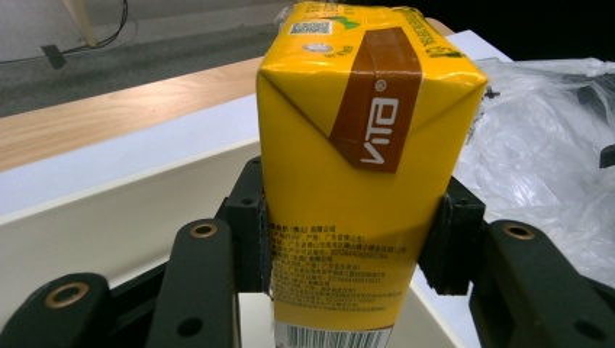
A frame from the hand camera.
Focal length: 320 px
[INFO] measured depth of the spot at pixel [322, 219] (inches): 3.1
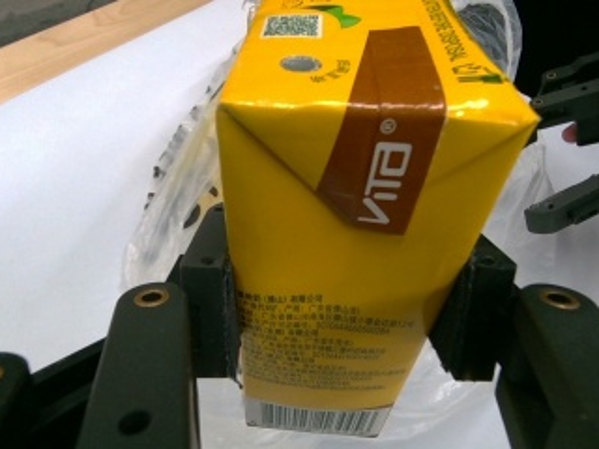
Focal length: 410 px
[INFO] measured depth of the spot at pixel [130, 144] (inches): 10.6
